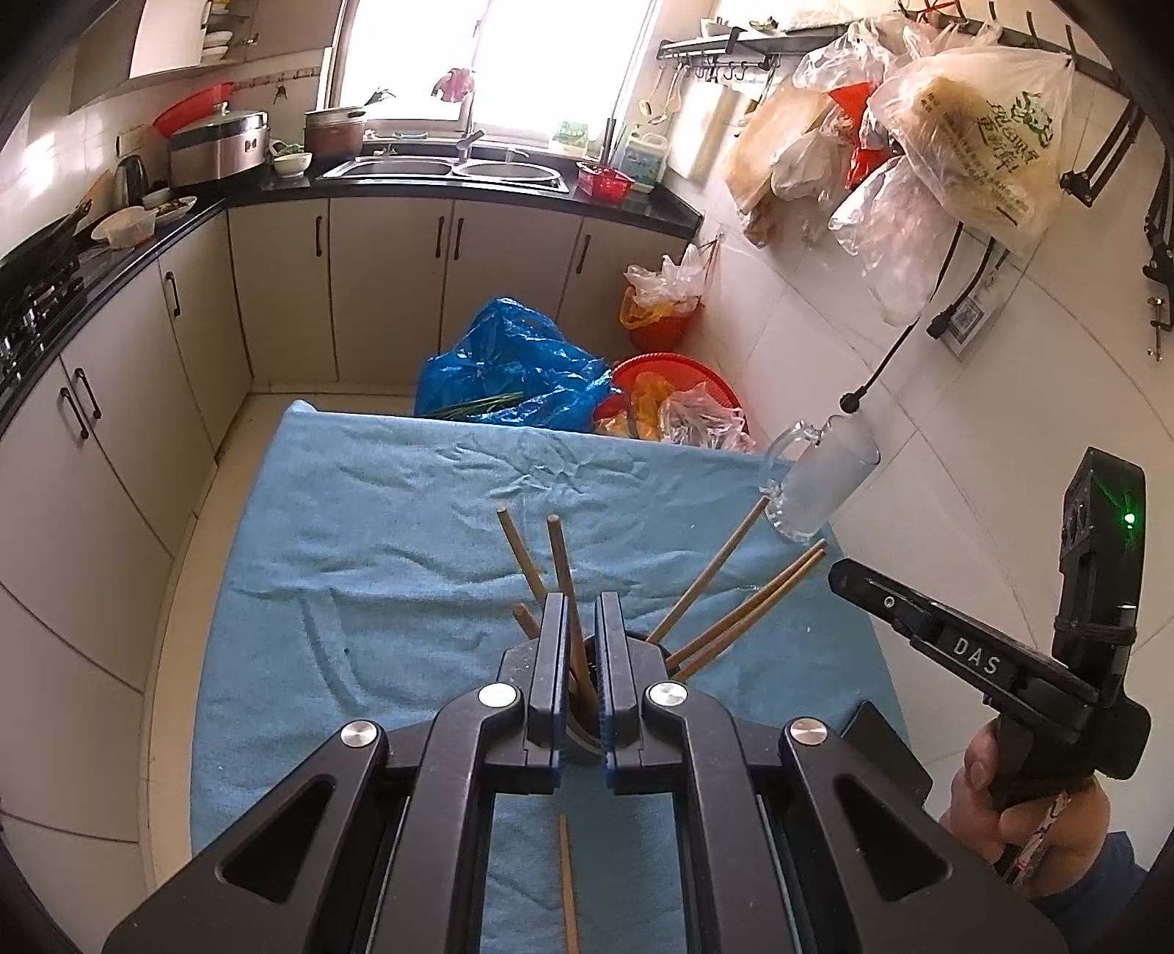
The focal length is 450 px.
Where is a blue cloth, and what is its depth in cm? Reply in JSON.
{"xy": [373, 581], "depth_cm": 35.6}
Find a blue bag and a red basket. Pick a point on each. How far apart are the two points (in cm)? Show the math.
Blue bag: pixel (515, 372), depth ≈ 80.2 cm
Red basket: pixel (682, 372), depth ≈ 94.0 cm
Offset across the image ≈ 34.2 cm
Depth offset = 94.0 − 80.2 = 13.8 cm
Distance = √(offset across the image² + depth offset²) = √(34.2² + 13.8²) = 36.9 cm
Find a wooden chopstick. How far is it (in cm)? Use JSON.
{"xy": [715, 564], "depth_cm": 26.3}
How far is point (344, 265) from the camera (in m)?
1.09
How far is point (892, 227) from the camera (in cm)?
45.3
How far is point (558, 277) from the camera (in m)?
1.26
